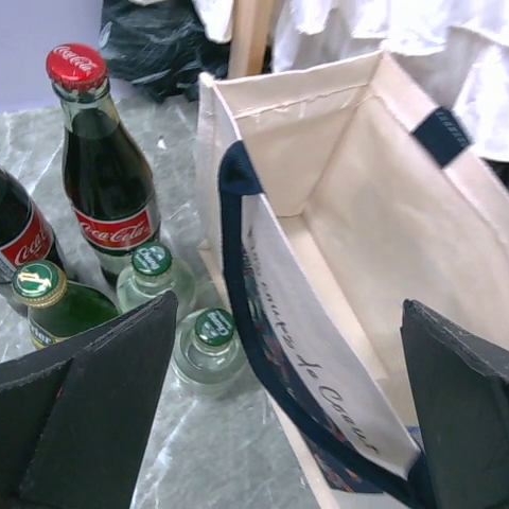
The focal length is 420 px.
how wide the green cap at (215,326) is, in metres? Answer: 0.027 metres
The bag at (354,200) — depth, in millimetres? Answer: 420 millimetres
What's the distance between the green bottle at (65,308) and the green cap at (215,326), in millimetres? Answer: 103 millimetres
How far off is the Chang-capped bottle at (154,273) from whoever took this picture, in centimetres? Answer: 29.0 centimetres
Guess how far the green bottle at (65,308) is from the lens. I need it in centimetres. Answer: 27.9 centimetres
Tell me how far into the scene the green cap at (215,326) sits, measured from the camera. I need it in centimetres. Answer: 28.4 centimetres
